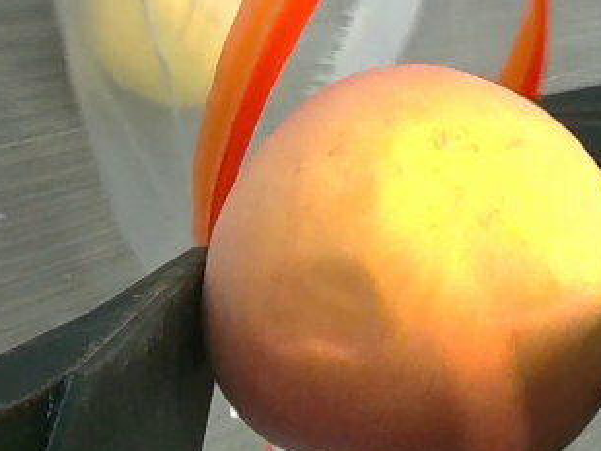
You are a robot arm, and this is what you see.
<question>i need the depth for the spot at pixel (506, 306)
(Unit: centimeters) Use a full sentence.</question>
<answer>The camera sees the spot at pixel (506, 306) at a depth of 10.6 cm.</answer>
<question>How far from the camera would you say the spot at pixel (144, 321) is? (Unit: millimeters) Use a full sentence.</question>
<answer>The range from the camera to the spot at pixel (144, 321) is 112 mm.</answer>
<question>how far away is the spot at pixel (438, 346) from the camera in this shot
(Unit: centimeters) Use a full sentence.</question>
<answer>From the lens, the spot at pixel (438, 346) is about 10.7 cm away.</answer>
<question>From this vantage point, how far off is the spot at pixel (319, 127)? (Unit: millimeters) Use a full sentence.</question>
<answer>The spot at pixel (319, 127) lies at roughly 121 mm from the camera.</answer>
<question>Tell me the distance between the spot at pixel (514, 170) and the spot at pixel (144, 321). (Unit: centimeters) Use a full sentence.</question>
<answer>The 3D distance between the spot at pixel (514, 170) and the spot at pixel (144, 321) comes to 5.7 cm.</answer>
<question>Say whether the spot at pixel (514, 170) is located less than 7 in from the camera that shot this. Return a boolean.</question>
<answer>True</answer>
